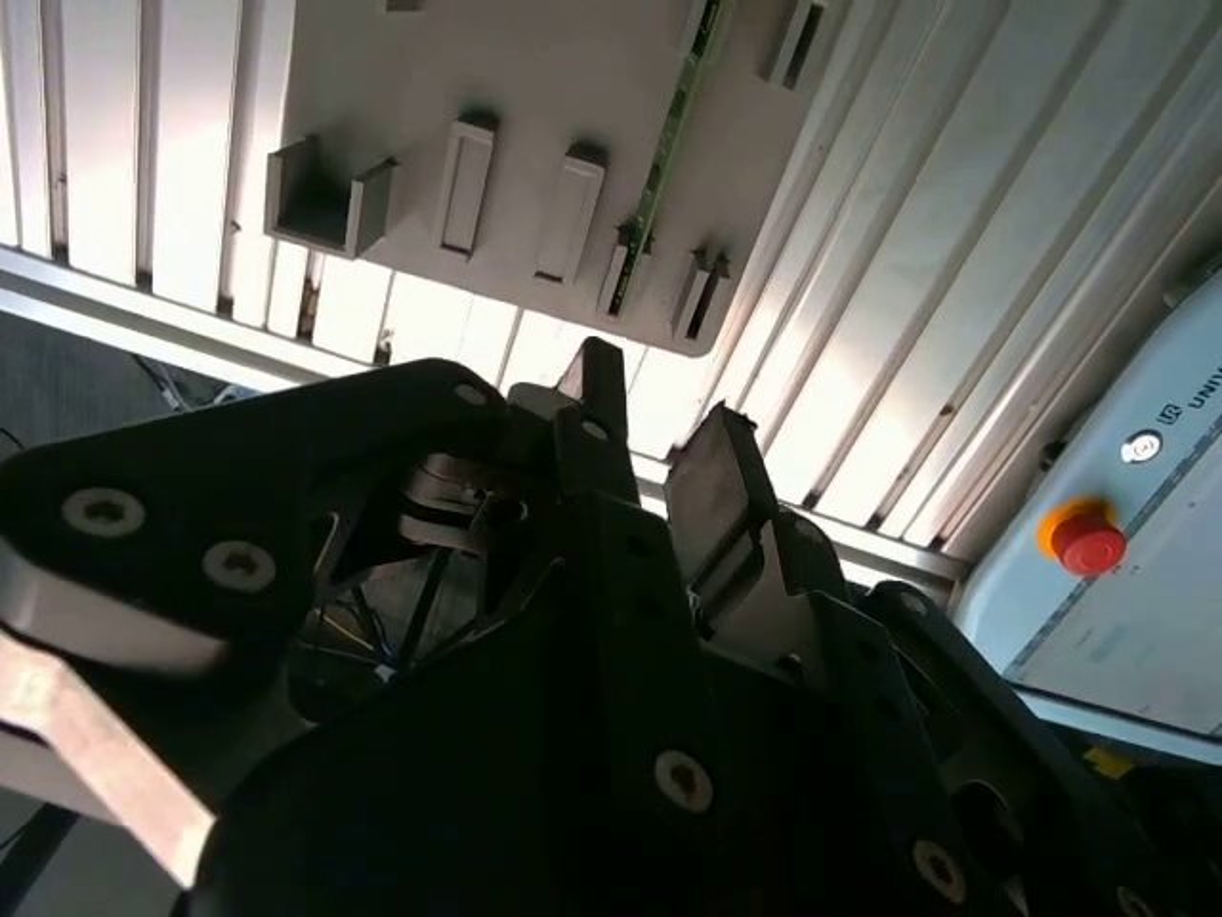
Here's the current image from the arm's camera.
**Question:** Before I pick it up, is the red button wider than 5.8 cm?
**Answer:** No

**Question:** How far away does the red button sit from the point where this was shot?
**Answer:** 35 cm

